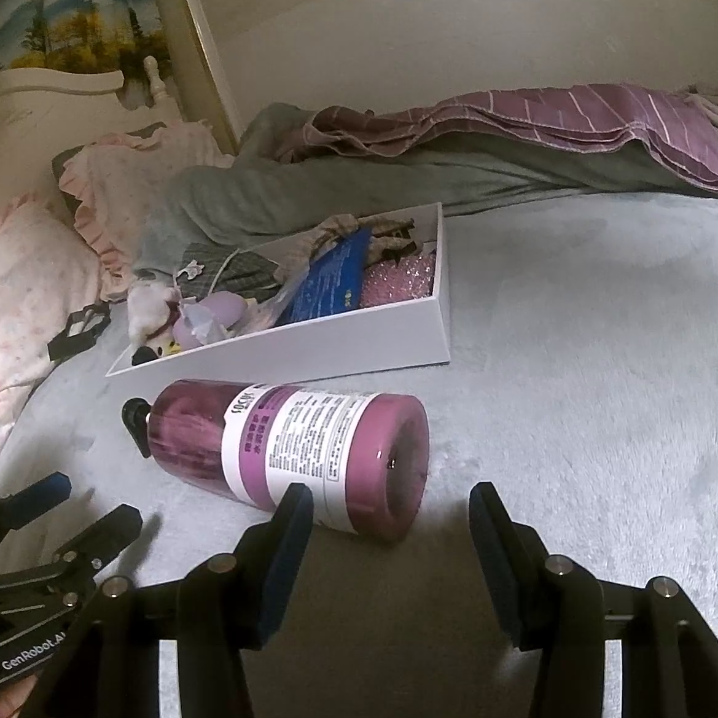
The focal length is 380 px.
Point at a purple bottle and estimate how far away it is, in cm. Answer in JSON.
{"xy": [238, 442], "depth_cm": 13.8}
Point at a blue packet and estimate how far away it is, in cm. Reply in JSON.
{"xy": [330, 290], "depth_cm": 21.9}
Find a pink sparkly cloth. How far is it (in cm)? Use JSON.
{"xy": [409, 279], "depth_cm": 22.1}
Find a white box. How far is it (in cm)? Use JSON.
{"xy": [398, 334], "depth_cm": 19.2}
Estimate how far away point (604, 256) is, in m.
0.254
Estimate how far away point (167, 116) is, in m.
0.834
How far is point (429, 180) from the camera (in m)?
0.358
